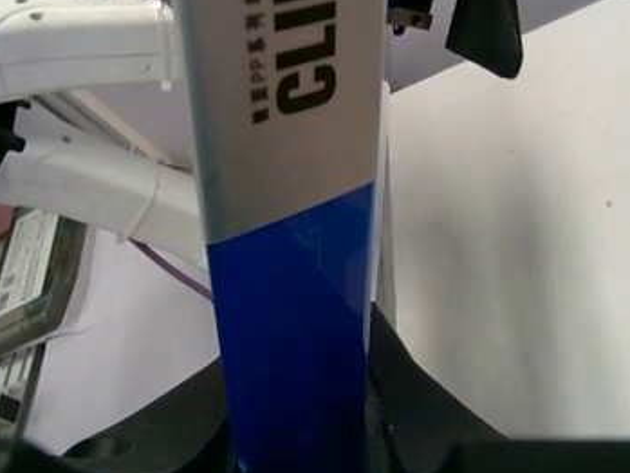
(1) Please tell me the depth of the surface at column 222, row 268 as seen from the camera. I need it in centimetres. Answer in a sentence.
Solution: Relative to the camera, the surface at column 222, row 268 sits at a depth of 7.0cm.
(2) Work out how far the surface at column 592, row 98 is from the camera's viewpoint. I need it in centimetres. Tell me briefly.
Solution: The depth at the surface at column 592, row 98 is 65.4cm.
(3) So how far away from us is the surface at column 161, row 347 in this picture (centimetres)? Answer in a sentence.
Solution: From the lens, the surface at column 161, row 347 is about 82.7cm away.
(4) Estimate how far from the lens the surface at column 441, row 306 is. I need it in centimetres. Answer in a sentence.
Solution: In this image, the depth of the surface at column 441, row 306 is roughly 63.2cm.
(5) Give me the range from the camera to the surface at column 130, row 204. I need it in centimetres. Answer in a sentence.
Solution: The range from the camera to the surface at column 130, row 204 is 54.0cm.
